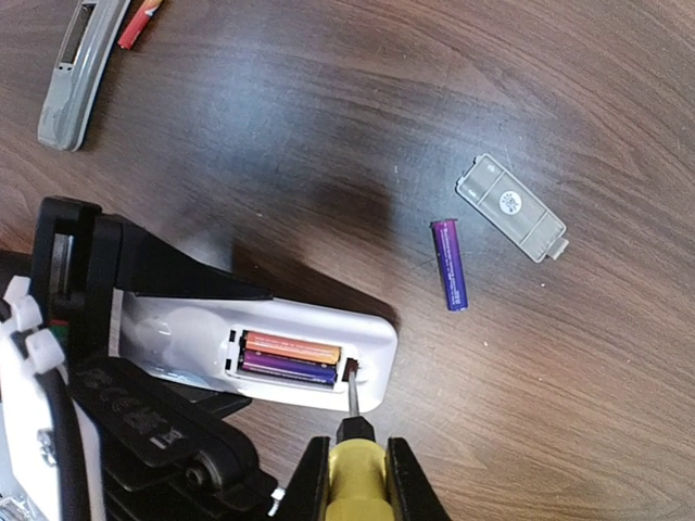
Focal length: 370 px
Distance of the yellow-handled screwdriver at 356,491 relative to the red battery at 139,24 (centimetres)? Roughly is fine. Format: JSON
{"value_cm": 27}
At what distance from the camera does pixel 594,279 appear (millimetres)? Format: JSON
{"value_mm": 163}
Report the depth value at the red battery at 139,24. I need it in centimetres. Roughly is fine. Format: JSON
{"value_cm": 18}
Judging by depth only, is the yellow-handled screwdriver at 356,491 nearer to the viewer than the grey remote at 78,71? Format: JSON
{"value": true}
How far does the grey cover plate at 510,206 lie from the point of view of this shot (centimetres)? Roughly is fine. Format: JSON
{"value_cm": 16}
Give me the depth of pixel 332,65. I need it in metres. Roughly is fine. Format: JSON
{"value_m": 0.17}
